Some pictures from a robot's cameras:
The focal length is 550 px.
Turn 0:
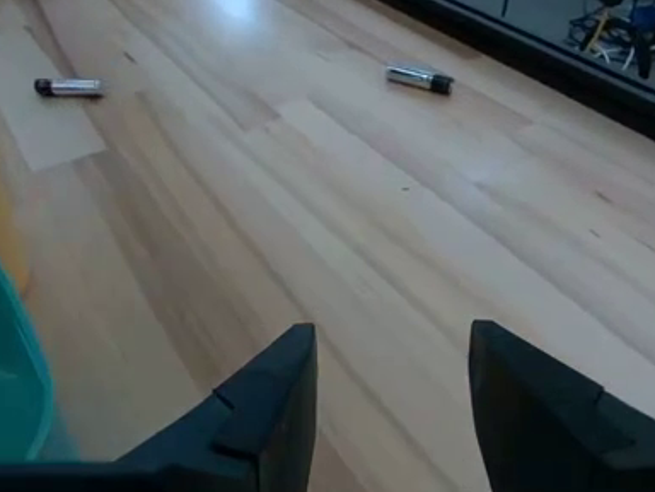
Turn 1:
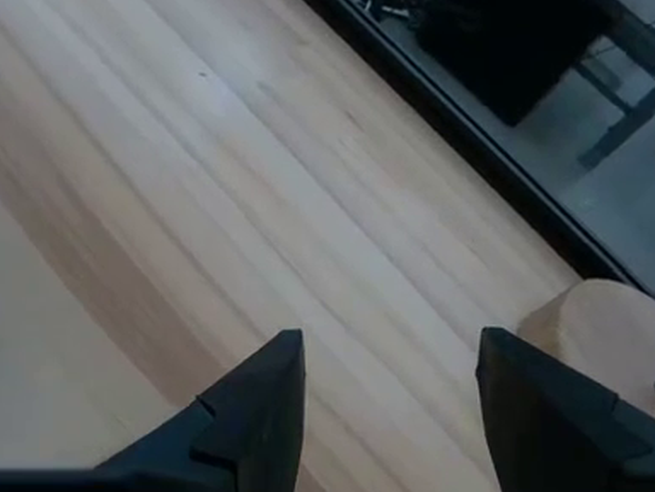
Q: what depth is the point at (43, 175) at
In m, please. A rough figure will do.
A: approximately 0.23 m
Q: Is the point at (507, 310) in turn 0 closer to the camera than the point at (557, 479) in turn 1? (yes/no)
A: no
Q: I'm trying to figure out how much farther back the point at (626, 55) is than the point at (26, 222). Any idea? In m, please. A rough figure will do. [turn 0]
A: approximately 1.54 m
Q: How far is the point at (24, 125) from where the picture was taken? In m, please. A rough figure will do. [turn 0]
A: approximately 0.33 m
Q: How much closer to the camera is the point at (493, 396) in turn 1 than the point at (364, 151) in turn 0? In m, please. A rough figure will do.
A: 0.21 m
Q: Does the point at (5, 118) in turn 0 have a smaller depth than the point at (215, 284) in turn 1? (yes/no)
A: no
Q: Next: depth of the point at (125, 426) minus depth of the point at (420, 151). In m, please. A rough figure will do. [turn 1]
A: approximately -0.19 m
